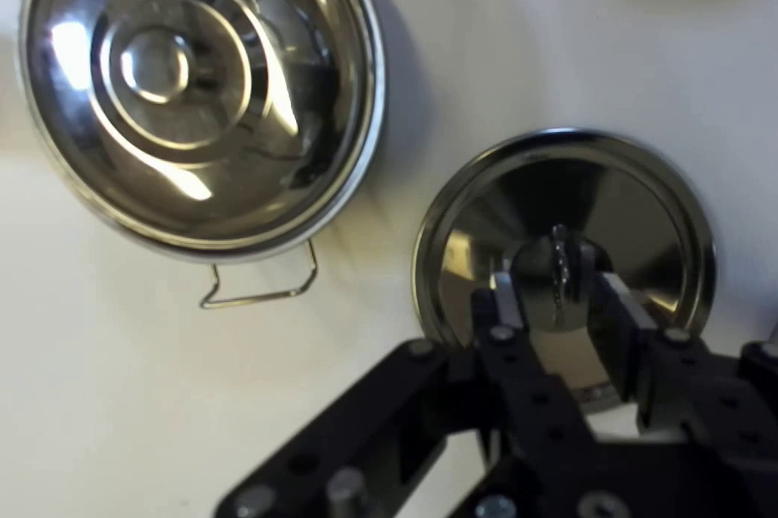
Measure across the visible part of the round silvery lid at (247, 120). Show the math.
True size ≈ 9.3 cm
Opposite edges: (37, 120), (381, 120)
Size in pixels = 381 − 37 = 344 px
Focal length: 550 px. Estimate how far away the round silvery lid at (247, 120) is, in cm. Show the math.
Distance = focal length × true size / size in pixels = 550 × 9.3 / 344 = 14.9 cm
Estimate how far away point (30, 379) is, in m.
0.22
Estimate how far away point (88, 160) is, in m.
0.15
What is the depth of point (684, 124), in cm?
17.3
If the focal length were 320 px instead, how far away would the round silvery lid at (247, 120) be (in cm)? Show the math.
Distance = focal length × true size / size in pixels = 320 × 9.3 / 344 = 8.7 cm
